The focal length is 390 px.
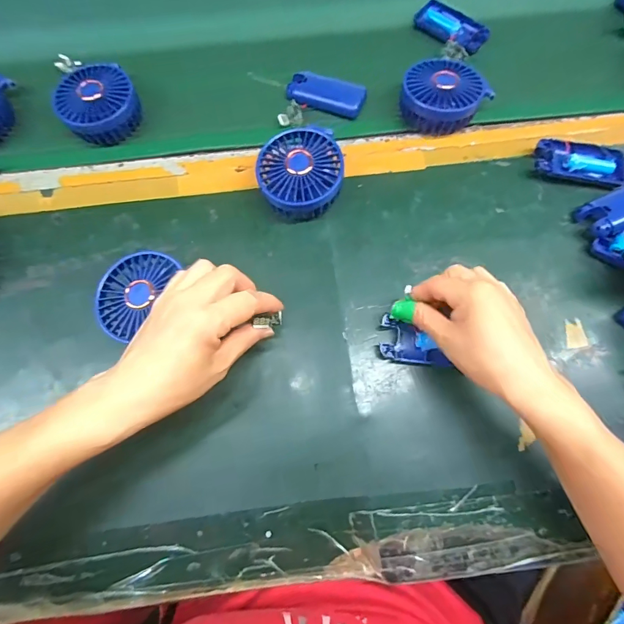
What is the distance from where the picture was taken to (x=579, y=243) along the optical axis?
0.406 meters

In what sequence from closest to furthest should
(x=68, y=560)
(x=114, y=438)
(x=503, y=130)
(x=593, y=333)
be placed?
(x=114, y=438) < (x=68, y=560) < (x=593, y=333) < (x=503, y=130)

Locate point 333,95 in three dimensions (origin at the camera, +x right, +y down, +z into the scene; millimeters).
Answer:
(24, -255, 450)

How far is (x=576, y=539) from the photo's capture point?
0.331 m

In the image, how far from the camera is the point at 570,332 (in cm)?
38.1

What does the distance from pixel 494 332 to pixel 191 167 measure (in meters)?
0.350

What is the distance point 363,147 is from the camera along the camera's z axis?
1.430 ft

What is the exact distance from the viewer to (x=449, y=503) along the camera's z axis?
1.118 ft

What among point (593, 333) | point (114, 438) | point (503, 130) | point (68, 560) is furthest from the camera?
point (503, 130)

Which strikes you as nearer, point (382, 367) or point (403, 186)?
point (382, 367)

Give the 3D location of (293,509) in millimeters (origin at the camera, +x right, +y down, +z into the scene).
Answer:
(-17, 172, 341)

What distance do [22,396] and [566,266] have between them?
0.549m

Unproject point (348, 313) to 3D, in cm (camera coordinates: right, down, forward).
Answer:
(3.6, 0.1, 38.5)

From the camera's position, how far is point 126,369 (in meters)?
0.266

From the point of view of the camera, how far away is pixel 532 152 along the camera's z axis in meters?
0.423

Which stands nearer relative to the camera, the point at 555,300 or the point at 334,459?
the point at 334,459

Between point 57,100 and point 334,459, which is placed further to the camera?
point 57,100

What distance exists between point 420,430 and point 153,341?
243 mm

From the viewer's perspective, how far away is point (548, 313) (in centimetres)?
38.7

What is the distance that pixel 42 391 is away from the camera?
36.1cm

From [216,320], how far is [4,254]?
291 millimetres

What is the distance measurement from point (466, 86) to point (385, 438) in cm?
37.7

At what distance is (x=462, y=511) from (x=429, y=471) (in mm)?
41
